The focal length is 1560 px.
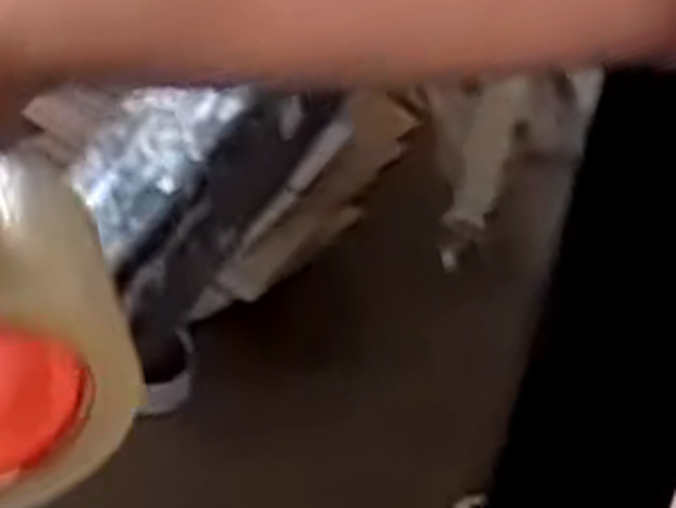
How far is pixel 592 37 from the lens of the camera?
0.403 metres

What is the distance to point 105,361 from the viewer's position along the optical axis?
17.25 inches

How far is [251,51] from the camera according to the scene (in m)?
0.392

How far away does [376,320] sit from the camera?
5.246 feet

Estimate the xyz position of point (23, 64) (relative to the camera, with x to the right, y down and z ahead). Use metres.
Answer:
(-0.077, -0.046, 0.376)

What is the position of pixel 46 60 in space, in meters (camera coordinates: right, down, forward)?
(-0.071, -0.047, 0.378)

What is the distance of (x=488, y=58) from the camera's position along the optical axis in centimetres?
40.1

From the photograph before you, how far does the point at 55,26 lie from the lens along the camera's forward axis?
1.227 feet

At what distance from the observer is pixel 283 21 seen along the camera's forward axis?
39.0 cm

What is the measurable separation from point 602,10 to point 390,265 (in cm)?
121.2

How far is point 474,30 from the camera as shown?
1.301 feet

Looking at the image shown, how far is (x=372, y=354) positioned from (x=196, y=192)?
0.958 meters

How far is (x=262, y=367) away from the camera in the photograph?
1.530 meters

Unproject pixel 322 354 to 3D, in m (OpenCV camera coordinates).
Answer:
(-0.017, 0.099, 1.560)
